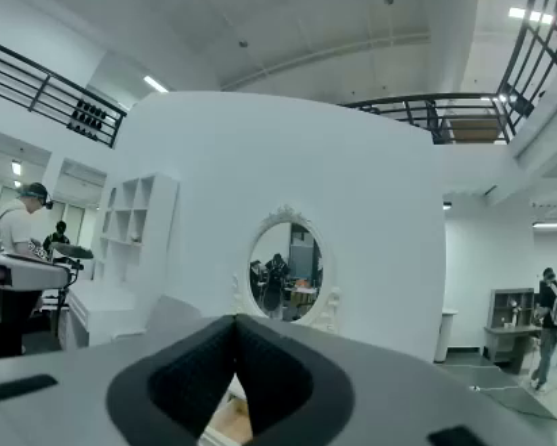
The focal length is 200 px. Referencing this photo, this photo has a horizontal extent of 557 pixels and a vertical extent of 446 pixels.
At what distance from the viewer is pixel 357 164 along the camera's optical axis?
3.714 ft

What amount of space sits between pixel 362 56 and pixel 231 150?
4761mm

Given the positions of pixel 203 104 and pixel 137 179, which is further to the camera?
pixel 203 104

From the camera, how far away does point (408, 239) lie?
3.167 ft

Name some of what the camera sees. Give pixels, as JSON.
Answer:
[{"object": "drawer", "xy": [229, 418]}]

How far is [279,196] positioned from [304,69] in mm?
4933

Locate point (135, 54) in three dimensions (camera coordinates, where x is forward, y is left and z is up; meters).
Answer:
(2.981, 2.966, 3.791)

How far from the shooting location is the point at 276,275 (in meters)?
1.20

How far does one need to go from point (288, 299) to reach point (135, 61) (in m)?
5.56

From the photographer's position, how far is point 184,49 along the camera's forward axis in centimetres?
380.3

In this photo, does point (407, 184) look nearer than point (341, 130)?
Yes

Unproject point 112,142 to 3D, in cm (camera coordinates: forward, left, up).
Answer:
(279.9, 297.0, 149.8)

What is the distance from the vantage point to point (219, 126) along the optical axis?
1635mm

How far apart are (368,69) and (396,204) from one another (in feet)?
16.94

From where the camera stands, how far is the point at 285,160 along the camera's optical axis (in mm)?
1311

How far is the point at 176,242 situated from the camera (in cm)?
154.5

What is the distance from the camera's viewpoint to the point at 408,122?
2.57 m

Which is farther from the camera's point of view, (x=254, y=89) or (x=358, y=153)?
(x=254, y=89)
